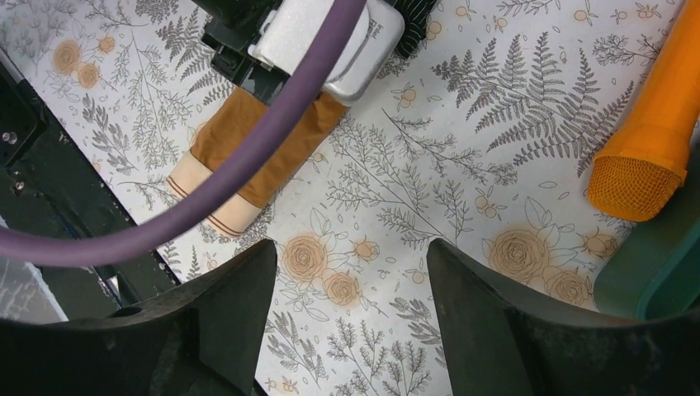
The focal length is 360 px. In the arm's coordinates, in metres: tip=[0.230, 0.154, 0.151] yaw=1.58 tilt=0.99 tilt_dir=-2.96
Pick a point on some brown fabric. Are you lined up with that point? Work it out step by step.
Brown fabric: at (224, 132)
Where the gripper would land, going straight down: (398, 240)
Error right in the image ~ -0.142 m
Error up in the image ~ 0.091 m
Image right, in the arm's axes = (cos(yaw), sin(yaw)) = (cos(1.58), sin(1.58)) = (-0.009, 1.000)
Image up, in the arm's axes = (-sin(yaw), cos(yaw)) = (-1.000, -0.009)
Move = error right * image right + error up * image up = -0.142 * (-0.009, 1.000) + 0.091 * (-1.000, -0.009) = (-0.090, -0.143) m
Goal = tip + move = (0.230, 0.154) + (-0.090, -0.143) = (0.140, 0.011) m
Length of the move = sqrt((-0.090)**2 + (-0.143)**2) = 0.169 m
Lined up (within 0.02 m)? 0.169 >= 0.02, so no
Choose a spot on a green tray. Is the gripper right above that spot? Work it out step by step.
Green tray: at (647, 282)
Where the gripper would land, going straight down: (398, 240)
Error right in the image ~ 0.136 m
Error up in the image ~ -0.020 m
Image right, in the arm's axes = (cos(yaw), sin(yaw)) = (cos(1.58), sin(1.58)) = (-0.009, 1.000)
Image up, in the arm's axes = (-sin(yaw), cos(yaw)) = (-1.000, -0.009)
Move = error right * image right + error up * image up = 0.136 * (-0.009, 1.000) + (-0.020) * (-1.000, -0.009) = (0.019, 0.136) m
Goal = tip + move = (0.230, 0.154) + (0.019, 0.136) = (0.249, 0.290) m
Length of the move = sqrt(0.019**2 + 0.136**2) = 0.137 m
Lined up (within 0.02 m)? 0.137 >= 0.02, so no
